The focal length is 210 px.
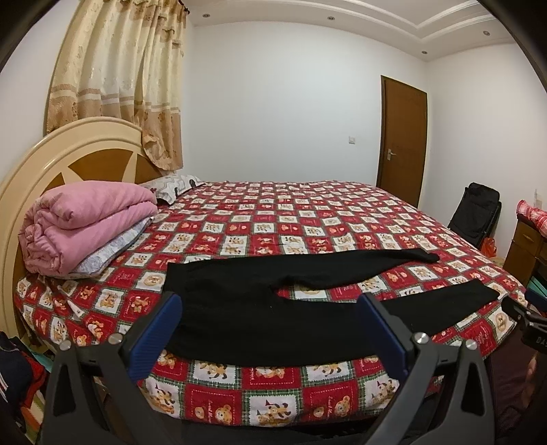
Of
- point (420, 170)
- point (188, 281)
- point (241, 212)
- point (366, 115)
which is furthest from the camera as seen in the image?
point (420, 170)

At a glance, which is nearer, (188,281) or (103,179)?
(188,281)

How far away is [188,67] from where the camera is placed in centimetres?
185.7

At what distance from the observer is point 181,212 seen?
94.8 centimetres

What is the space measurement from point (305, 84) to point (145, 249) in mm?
2506

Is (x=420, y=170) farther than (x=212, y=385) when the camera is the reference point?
Yes

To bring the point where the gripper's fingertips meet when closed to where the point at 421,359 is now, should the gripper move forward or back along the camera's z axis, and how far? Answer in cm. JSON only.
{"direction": "back", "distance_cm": 7.9}

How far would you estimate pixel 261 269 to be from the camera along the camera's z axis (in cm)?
52.0

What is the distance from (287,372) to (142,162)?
1.510m

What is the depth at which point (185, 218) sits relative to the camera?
846 mm

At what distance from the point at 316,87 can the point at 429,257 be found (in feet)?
7.893

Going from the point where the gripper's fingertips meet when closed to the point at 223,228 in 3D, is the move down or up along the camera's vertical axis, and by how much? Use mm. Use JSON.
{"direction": "up", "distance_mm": 54}

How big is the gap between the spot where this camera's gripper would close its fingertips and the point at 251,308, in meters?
0.292

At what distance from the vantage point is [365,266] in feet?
1.794

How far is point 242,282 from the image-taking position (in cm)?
46.7

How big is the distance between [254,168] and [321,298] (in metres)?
2.230

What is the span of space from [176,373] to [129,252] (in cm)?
46.3

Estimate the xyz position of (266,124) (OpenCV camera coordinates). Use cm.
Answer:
(-1.3, -129.4, 224.2)

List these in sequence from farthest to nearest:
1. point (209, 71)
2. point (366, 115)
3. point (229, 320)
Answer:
point (366, 115) > point (209, 71) > point (229, 320)

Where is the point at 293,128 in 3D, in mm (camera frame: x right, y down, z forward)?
(311, -1260, 2273)

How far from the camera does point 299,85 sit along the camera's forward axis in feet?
6.722

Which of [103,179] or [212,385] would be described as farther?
[103,179]

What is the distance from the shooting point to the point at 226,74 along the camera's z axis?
1.951 meters

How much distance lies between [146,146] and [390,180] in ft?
9.560

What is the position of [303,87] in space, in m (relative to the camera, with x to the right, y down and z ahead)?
(0.435, -1.766, 2.061)

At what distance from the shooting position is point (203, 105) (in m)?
2.098

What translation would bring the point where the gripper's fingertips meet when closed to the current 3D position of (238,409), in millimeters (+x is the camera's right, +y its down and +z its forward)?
(-45, 235, 104)
